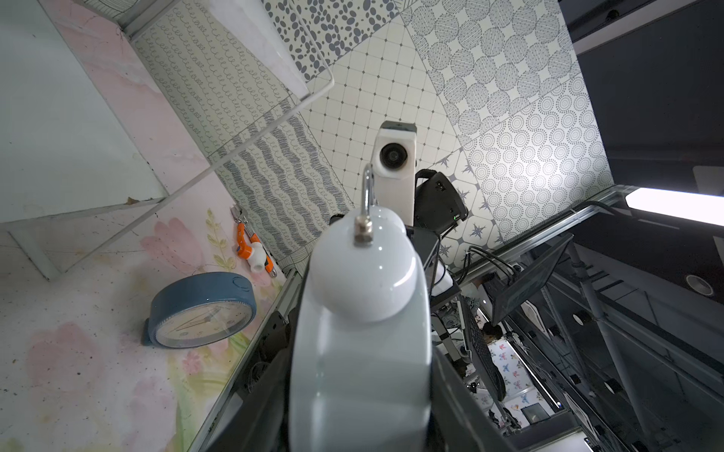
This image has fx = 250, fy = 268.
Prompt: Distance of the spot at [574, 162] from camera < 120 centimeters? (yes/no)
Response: Yes

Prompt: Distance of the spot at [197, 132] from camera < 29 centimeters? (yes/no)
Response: No

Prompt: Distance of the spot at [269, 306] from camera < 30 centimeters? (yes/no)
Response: No

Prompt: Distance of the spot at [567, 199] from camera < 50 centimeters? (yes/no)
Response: No

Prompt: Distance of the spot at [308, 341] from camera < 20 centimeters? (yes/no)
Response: Yes

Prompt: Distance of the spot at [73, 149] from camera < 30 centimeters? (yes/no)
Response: Yes

